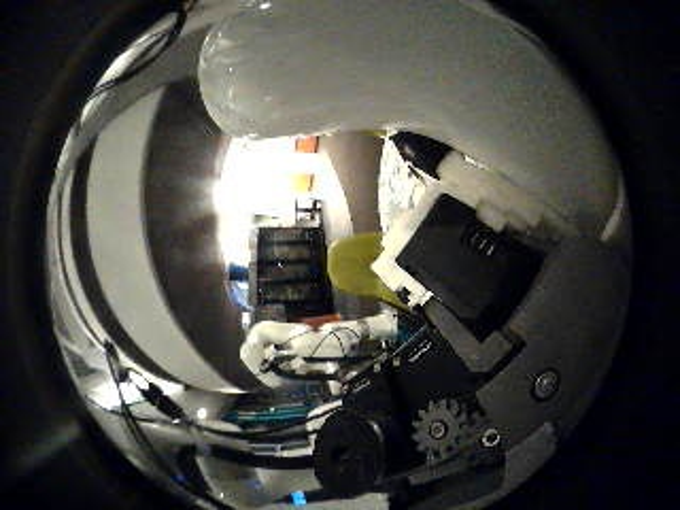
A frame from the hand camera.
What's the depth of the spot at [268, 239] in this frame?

approximately 380.6cm

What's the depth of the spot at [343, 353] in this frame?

approximately 49.2cm

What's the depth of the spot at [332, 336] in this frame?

approximately 52.7cm

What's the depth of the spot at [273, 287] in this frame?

approximately 353.6cm

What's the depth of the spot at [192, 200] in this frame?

approximately 151.7cm

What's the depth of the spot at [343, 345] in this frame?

approximately 53.8cm

